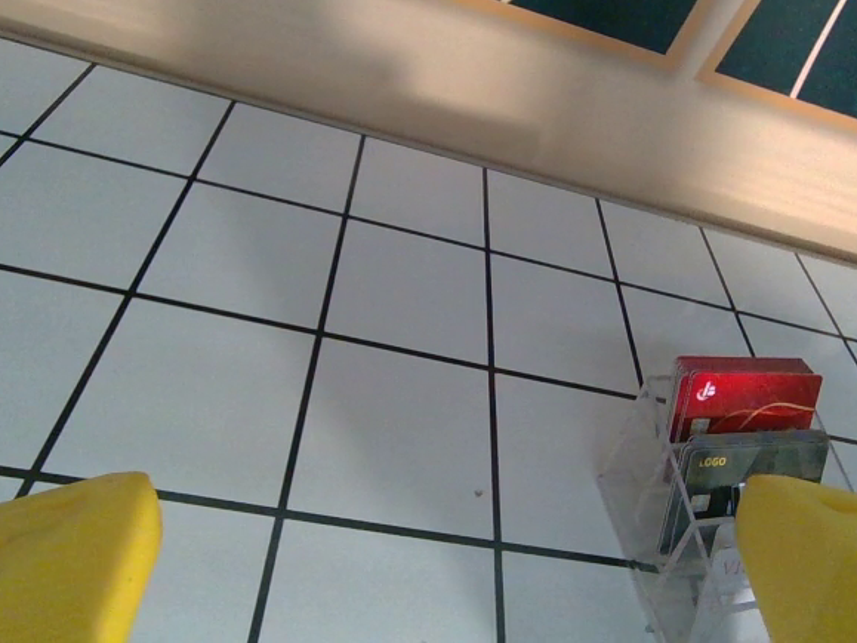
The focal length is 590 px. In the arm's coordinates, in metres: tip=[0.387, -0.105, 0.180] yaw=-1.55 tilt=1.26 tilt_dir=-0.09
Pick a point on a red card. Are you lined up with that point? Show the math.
Red card: at (745, 394)
Spot straight below the gripper: below the image
Error right in the image ≈ 0.185 m
Error up in the image ≈ 0.123 m
Image right, in the arm's axes = (cos(yaw), sin(yaw)) = (cos(-1.55), sin(-1.55)) = (0.021, -1.000)
Image up, in the arm's axes = (-sin(yaw), cos(yaw)) = (1.000, 0.021)
Move = error right * image right + error up * image up = 0.185 * (0.021, -1.000) + 0.123 * (1.000, 0.021) = (0.127, -0.182) m
Target = tip + move = (0.387, -0.105) + (0.127, -0.182) = (0.514, -0.287) m
Distance to move = sqrt(0.127^2 + (-0.182)^2) = 0.222 m
Lined up (within 0.02 m)? 0.222 >= 0.02, so no
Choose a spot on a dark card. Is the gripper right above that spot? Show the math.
Dark card: at (737, 462)
Spot straight below the gripper: below the image
Error right in the image ≈ 0.177 m
Error up in the image ≈ 0.092 m
Image right, in the arm's axes = (cos(yaw), sin(yaw)) = (cos(-1.55), sin(-1.55)) = (0.021, -1.000)
Image up, in the arm's axes = (-sin(yaw), cos(yaw)) = (1.000, 0.021)
Move = error right * image right + error up * image up = 0.177 * (0.021, -1.000) + 0.092 * (1.000, 0.021) = (0.096, -0.175) m
Target = tip + move = (0.387, -0.105) + (0.096, -0.175) = (0.483, -0.280) m
Distance to move = sqrt(0.096^2 + (-0.175)^2) = 0.200 m
Lined up (within 0.02 m)? 0.200 >= 0.02, so no
